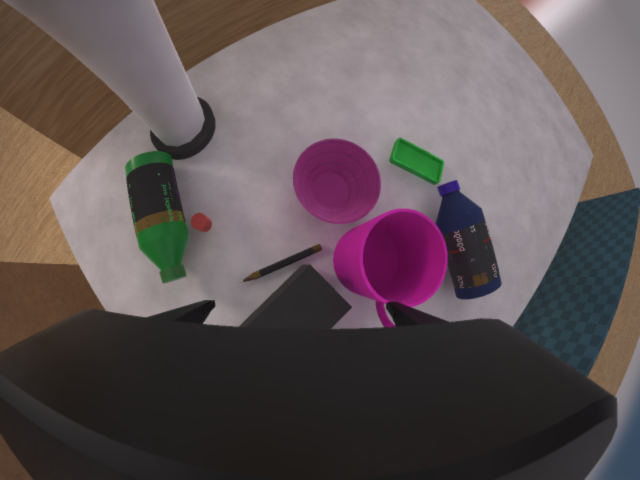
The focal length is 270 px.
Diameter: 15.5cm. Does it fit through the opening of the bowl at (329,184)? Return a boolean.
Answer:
False
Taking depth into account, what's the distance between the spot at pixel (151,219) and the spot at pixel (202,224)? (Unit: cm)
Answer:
5.9cm.
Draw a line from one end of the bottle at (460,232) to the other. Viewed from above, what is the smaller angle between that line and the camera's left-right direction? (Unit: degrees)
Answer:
71°.
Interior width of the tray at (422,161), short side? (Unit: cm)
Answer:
3.3cm.
